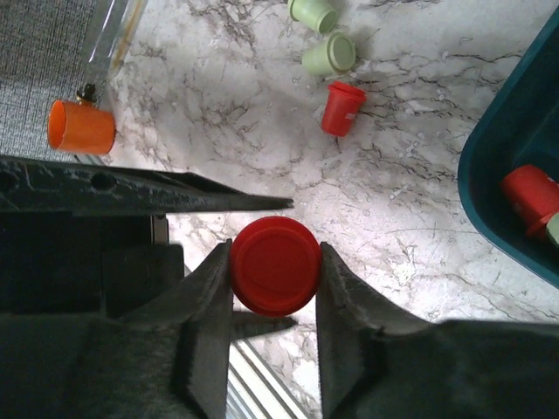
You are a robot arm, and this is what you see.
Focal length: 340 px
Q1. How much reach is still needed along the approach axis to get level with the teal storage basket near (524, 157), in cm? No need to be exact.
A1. 9 centimetres

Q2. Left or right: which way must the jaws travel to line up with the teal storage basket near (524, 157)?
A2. right

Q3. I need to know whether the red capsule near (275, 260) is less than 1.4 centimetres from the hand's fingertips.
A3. nope

